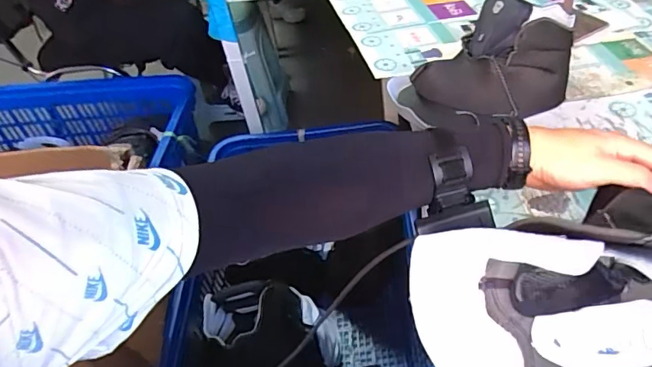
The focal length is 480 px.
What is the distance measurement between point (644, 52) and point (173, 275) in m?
0.845

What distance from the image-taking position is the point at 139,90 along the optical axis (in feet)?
5.122

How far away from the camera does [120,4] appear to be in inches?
61.71

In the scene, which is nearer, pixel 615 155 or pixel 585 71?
pixel 615 155

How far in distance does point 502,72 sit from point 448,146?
29.1 cm

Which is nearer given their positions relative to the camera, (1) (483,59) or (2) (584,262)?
(2) (584,262)

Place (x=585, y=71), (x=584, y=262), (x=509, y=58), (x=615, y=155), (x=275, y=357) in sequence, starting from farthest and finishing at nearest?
1. (x=275, y=357)
2. (x=585, y=71)
3. (x=509, y=58)
4. (x=615, y=155)
5. (x=584, y=262)

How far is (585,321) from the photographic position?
401 mm

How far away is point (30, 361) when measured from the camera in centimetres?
33.1

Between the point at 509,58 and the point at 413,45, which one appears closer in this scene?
the point at 509,58

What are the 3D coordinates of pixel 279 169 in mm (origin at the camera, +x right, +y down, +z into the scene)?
(-35, -12, 399)

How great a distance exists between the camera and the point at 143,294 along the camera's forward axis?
1.154 feet

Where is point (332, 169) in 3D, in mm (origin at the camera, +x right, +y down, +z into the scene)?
(7, -12, 402)

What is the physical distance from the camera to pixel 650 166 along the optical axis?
0.380m

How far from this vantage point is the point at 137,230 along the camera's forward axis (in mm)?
331

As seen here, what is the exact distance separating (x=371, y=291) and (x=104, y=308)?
3.399 feet

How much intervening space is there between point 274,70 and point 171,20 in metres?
0.534

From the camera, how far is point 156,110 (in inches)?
61.65

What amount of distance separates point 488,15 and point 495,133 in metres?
0.318

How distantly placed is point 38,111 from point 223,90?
53.5 cm

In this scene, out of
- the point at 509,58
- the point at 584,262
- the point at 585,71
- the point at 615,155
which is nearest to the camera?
the point at 584,262

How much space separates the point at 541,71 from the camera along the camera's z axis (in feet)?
2.075

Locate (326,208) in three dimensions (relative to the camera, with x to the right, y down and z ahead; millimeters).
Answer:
(2, 21, 416)
